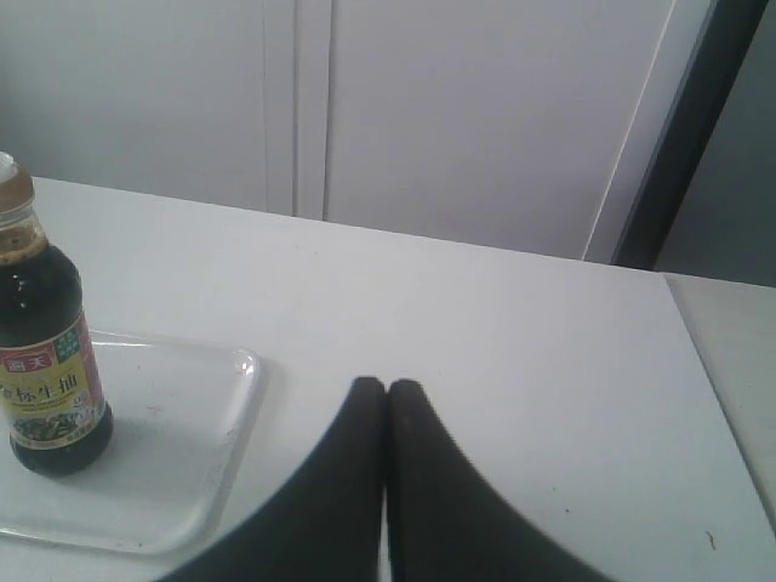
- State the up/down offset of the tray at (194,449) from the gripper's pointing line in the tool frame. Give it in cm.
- down: 22.7 centimeters
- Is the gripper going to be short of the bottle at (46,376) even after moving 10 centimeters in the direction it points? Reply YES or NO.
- YES
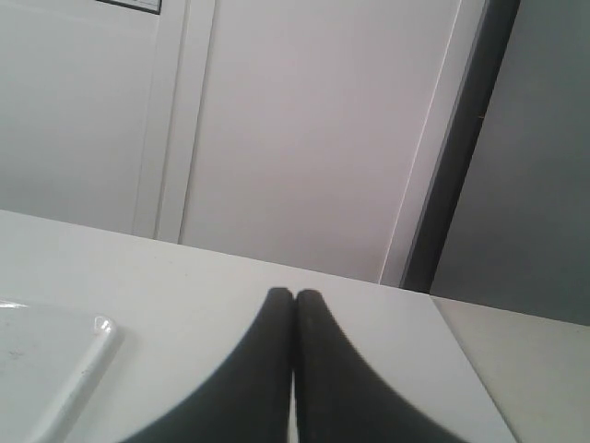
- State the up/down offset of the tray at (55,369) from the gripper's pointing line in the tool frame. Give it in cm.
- down: 22.2 centimeters
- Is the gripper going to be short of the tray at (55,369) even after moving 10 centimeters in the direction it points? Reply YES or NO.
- YES
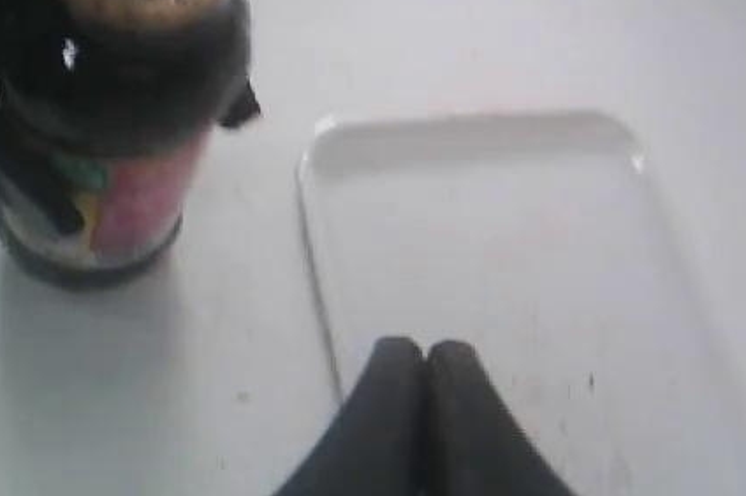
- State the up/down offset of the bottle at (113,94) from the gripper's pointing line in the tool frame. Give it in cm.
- up: 1.8 centimeters
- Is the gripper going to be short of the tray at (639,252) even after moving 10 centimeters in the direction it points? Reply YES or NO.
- YES
